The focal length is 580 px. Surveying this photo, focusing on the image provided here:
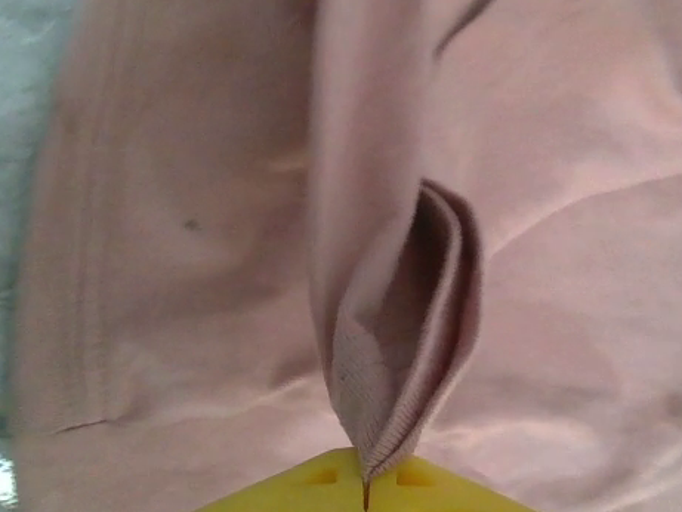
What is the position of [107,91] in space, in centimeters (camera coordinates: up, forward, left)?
(3.6, 12.9, 5.1)

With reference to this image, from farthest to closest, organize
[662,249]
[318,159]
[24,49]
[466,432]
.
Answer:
[662,249] > [466,432] > [318,159] > [24,49]

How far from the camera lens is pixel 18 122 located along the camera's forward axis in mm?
121

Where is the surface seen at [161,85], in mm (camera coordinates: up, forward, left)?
(39, 134, 41)

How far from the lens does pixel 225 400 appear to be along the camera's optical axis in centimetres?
15.2

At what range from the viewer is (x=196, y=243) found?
0.143 metres

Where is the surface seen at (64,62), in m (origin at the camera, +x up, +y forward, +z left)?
(0.041, 0.124, 0.058)

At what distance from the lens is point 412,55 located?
0.512 ft

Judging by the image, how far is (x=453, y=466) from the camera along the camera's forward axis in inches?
7.74

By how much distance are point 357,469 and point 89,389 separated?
8.1 centimetres

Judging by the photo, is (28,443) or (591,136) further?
(591,136)

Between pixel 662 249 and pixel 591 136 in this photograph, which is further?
pixel 662 249

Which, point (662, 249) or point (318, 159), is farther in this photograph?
point (662, 249)

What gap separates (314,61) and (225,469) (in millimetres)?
109

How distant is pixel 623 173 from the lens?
21.7 cm

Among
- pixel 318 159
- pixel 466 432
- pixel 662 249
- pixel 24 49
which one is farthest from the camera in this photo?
pixel 662 249

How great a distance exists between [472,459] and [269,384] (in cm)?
8.6

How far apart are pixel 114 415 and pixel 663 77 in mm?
220

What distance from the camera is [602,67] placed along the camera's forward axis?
0.206m

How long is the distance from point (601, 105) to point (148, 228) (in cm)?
16.4

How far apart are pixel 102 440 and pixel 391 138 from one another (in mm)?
101

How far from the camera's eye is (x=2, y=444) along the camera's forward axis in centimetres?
12.8

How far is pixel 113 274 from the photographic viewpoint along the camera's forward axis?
0.134 meters
